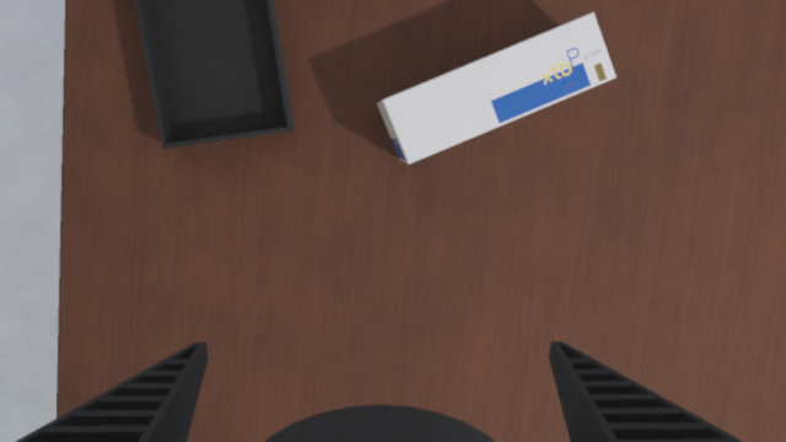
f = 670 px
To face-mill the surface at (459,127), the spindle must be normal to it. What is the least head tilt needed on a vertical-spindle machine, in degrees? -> 0°.
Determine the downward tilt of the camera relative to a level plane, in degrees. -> 81°.
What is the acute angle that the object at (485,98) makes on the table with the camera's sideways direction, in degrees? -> 22°.
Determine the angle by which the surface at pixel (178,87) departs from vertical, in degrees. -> 90°.
